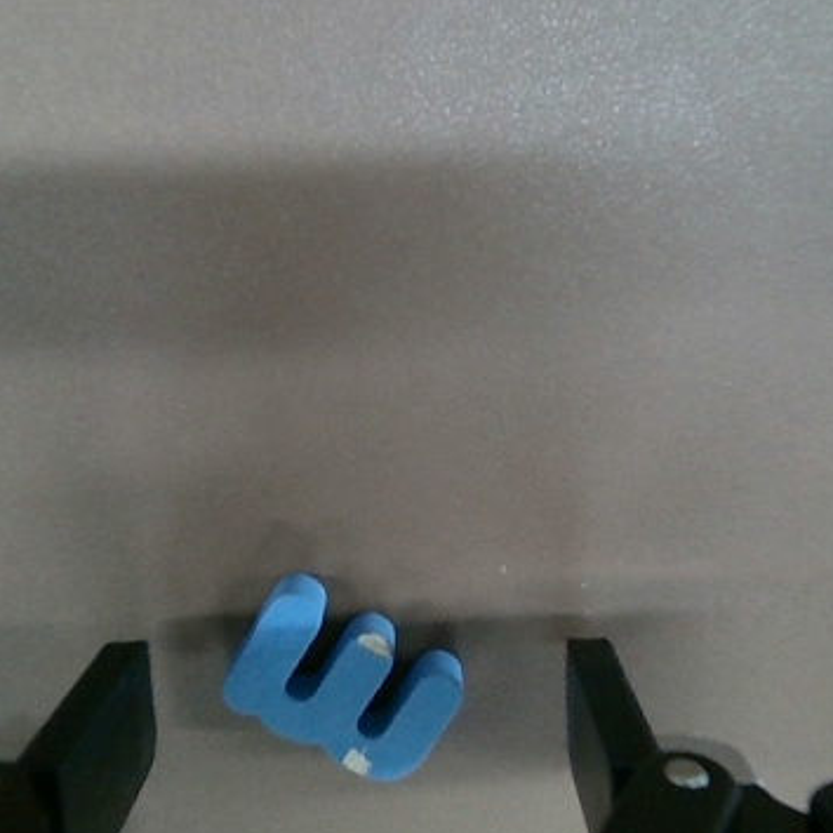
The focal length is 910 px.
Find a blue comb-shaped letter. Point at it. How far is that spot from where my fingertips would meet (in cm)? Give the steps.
Where the fingertips would meet: at (357, 674), depth ≈ 16.4 cm
Blue comb-shaped letter: at (347, 678), depth ≈ 14.8 cm
Forward = object depth − fingertip depth = 14.8 − 16.4 = -1.6 cm
Right of the fingertips ≈ -0.1 cm
Down from the fingertips ≈ -0.5 cm
Distance = √(forward² + right² + down²) = √((-1.6)² + (-0.1)² + (-0.5)²) = 1.7 cm
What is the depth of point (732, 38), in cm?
13.4
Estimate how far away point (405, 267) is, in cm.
14.1
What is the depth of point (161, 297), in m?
0.142
